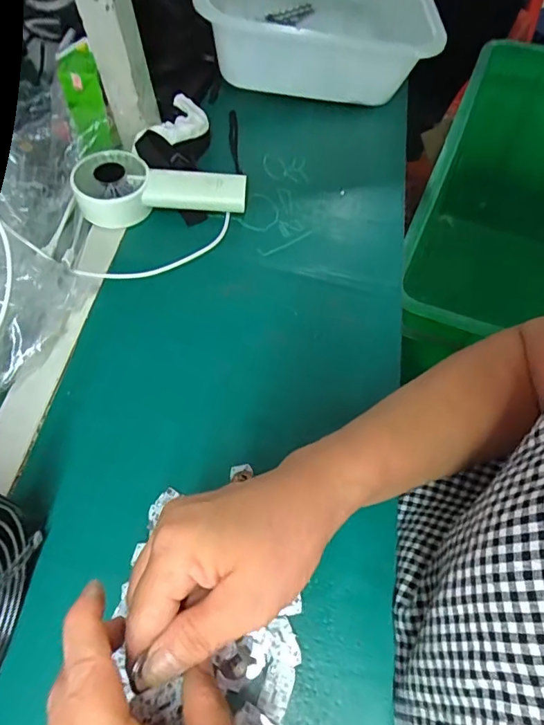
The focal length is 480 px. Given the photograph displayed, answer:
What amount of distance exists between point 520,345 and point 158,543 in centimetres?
25.5

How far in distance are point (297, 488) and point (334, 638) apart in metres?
0.154

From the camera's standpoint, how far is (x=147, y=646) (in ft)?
0.704

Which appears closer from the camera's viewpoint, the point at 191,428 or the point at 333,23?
the point at 191,428

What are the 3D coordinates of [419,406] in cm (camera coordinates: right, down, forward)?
(8.7, 2.6, 28.1)

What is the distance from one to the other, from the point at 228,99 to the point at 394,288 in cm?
34.2

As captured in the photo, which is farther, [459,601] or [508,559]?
[459,601]

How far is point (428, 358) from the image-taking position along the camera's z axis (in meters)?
0.548

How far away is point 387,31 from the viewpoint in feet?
2.032

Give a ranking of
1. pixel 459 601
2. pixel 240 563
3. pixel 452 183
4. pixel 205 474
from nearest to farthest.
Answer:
pixel 240 563 → pixel 459 601 → pixel 205 474 → pixel 452 183

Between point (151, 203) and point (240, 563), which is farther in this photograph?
point (151, 203)

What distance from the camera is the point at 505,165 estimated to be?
0.936 metres

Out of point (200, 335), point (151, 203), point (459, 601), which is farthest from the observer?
point (151, 203)

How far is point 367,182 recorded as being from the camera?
553 mm

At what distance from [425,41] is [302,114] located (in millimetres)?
158

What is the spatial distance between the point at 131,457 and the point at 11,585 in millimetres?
119

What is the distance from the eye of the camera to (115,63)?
0.481 metres

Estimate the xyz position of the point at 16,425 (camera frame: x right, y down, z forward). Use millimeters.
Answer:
(-216, 54, 402)

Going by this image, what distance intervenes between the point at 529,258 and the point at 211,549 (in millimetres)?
1062

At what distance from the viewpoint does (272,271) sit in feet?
1.563

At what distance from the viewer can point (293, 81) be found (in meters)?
0.570

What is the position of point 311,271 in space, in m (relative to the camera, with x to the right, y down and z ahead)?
(0.040, -0.091, 0.476)

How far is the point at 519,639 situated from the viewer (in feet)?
0.665
